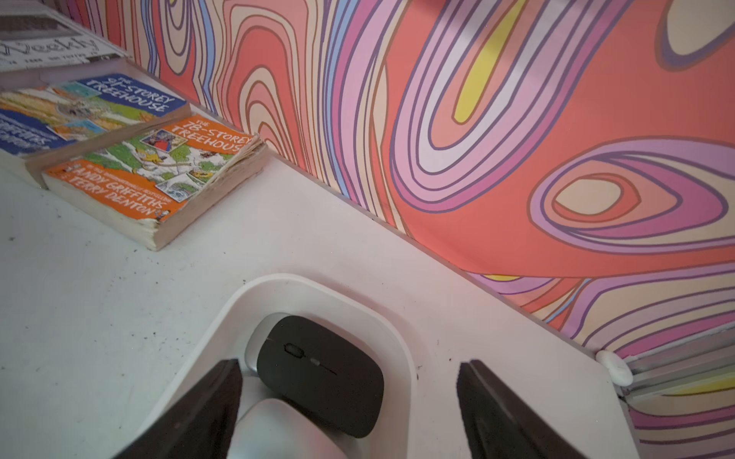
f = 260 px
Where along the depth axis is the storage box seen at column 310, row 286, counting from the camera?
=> about 23.5 centimetres
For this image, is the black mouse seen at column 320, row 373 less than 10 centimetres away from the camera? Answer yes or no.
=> no
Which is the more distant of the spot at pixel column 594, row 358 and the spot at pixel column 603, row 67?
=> the spot at pixel column 594, row 358
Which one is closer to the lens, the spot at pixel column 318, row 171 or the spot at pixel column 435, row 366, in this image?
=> the spot at pixel column 435, row 366
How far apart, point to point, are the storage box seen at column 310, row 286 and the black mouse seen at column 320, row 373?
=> about 6.7 centimetres
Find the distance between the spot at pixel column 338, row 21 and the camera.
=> about 34.7 centimetres
